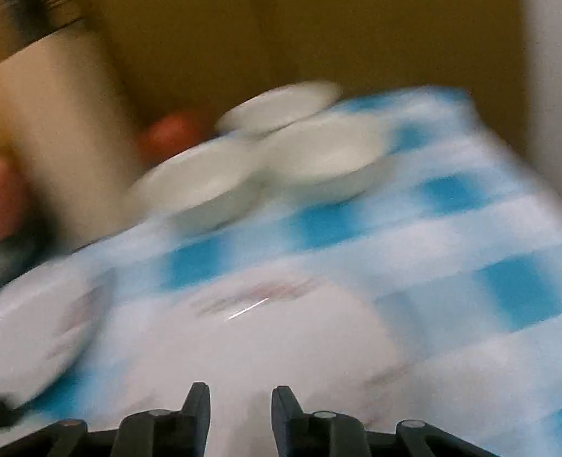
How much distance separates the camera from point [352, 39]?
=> Point [352, 39] sits about 47.7 cm away.
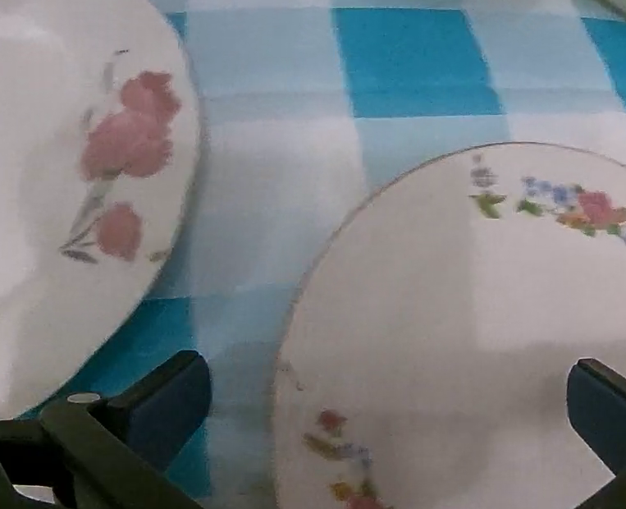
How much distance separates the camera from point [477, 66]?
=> Point [477, 66] sits about 21.9 cm away.
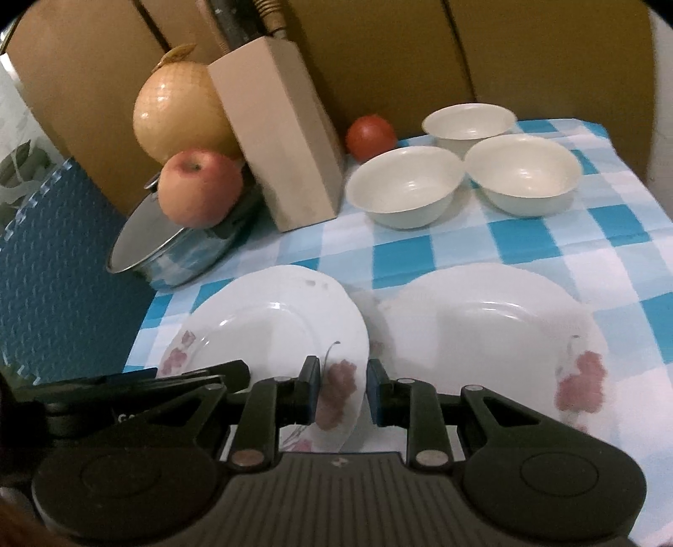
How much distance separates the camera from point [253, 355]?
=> Point [253, 355] sits about 19.6 cm away.
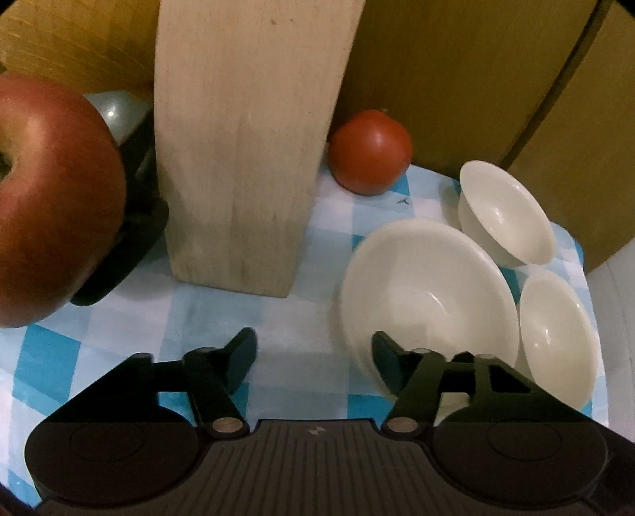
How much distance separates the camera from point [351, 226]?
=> Point [351, 226] sits about 22.1 cm away.
